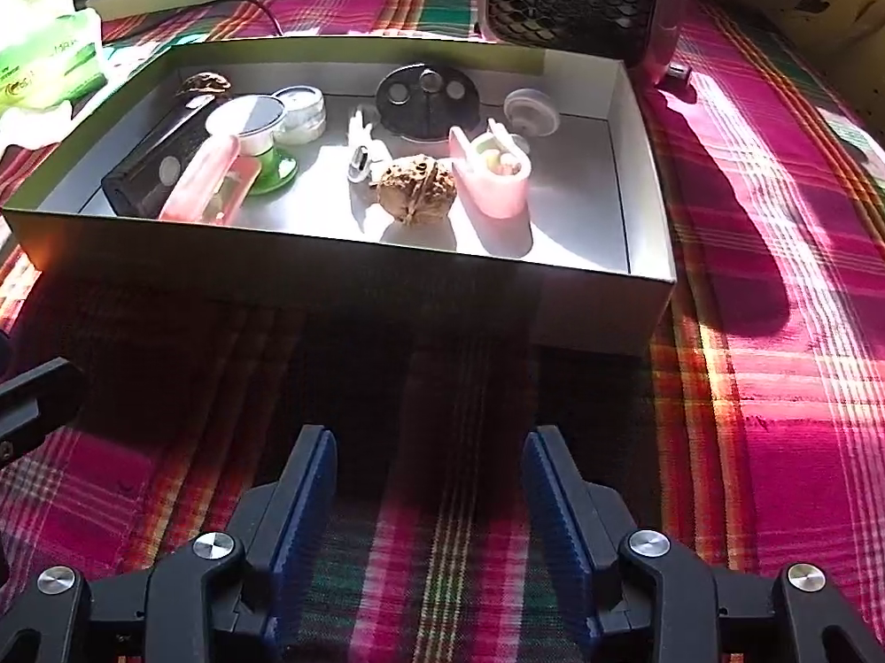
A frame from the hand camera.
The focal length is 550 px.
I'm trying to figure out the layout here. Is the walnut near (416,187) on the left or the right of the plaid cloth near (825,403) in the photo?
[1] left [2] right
[1] left
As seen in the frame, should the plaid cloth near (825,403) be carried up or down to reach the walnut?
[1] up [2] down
[1] up
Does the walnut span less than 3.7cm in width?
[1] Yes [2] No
[1] Yes
